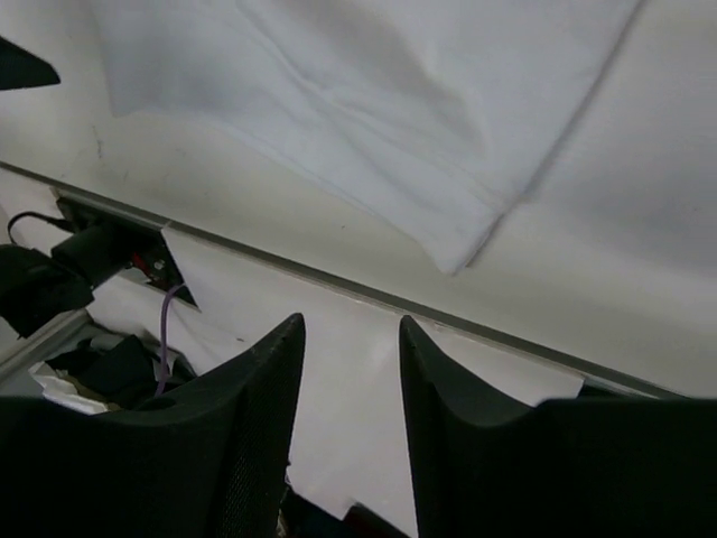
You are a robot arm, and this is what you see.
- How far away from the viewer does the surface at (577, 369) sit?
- 295 mm
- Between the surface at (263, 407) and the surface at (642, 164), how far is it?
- 198 mm
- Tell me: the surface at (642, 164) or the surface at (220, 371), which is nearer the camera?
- the surface at (220, 371)
